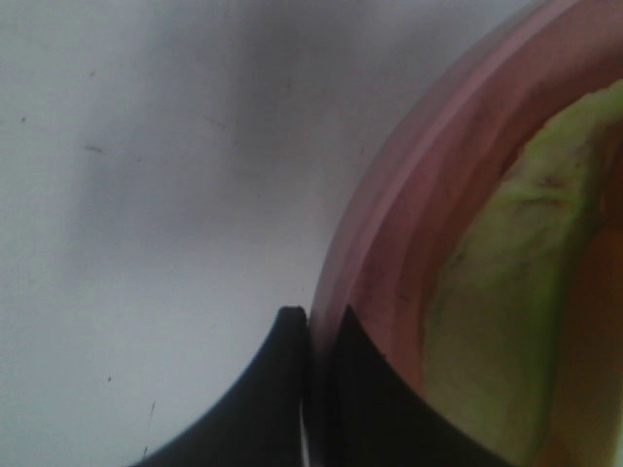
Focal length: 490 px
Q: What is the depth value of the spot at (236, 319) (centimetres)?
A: 21.5 centimetres or so.
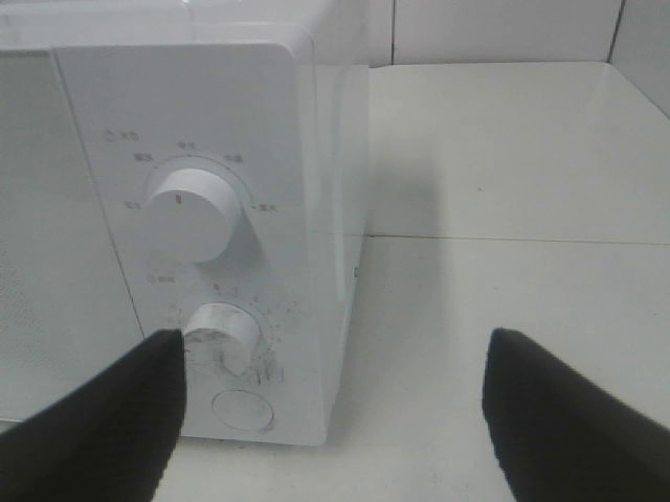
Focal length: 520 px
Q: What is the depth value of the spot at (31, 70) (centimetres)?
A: 20.3 centimetres or so.
